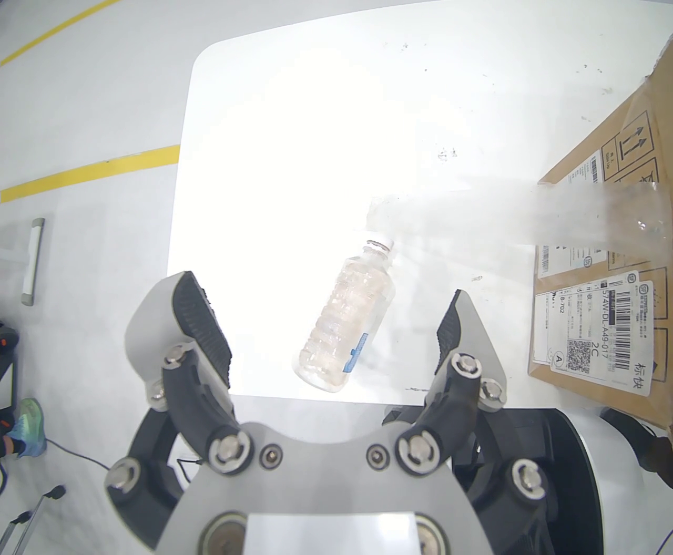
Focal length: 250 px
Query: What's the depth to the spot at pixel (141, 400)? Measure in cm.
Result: approx. 100.9 cm
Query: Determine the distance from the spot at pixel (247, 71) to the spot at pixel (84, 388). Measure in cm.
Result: approx. 144.9 cm
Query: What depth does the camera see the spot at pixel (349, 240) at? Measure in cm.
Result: approx. 33.4 cm
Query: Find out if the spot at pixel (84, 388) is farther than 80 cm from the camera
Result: yep
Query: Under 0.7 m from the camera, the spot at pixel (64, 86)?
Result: nope
